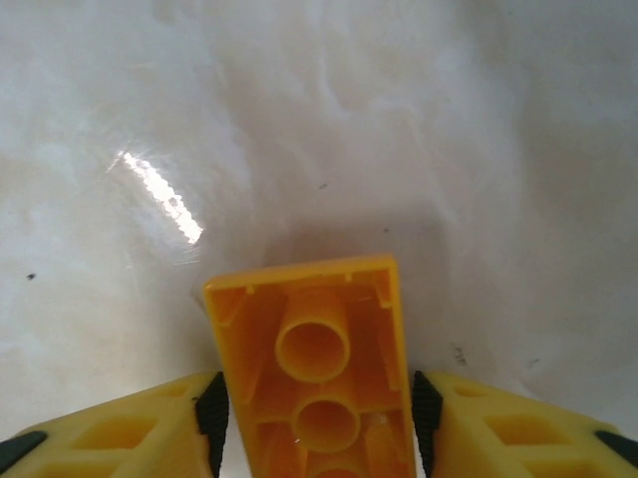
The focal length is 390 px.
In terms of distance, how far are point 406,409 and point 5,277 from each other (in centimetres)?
9.4

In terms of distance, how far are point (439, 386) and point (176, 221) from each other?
6.5 centimetres

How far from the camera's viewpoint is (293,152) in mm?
79

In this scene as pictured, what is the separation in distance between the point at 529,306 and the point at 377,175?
0.045 meters

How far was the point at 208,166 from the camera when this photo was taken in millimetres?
81

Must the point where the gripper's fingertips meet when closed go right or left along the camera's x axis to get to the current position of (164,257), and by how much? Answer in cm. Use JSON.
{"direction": "left", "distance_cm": 3.5}

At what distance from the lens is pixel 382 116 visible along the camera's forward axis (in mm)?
76

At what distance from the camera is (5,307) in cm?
9.3

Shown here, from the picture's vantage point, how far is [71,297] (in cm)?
9.1

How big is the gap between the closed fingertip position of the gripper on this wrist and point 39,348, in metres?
0.071

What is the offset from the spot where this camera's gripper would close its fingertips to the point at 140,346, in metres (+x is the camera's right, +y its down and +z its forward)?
(-0.044, -0.010, 0.001)

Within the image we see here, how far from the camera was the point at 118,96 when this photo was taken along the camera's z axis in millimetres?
77

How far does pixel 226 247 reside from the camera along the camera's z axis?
0.282 ft

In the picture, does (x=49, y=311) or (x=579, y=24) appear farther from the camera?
(x=49, y=311)

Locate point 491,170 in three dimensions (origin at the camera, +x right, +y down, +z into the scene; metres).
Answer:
(0.035, -0.015, 0.079)

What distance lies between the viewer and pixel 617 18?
7.0cm

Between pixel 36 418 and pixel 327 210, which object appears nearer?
pixel 327 210

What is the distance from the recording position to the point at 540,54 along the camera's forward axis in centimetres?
7.2

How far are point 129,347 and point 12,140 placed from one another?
0.052 metres

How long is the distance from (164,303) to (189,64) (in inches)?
2.05

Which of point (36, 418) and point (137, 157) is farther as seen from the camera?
point (36, 418)

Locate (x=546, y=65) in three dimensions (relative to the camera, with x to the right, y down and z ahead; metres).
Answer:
(0.043, -0.033, 0.073)

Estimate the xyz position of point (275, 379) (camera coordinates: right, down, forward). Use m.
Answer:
(-0.009, 0.028, 0.079)

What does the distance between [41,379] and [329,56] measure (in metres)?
0.104
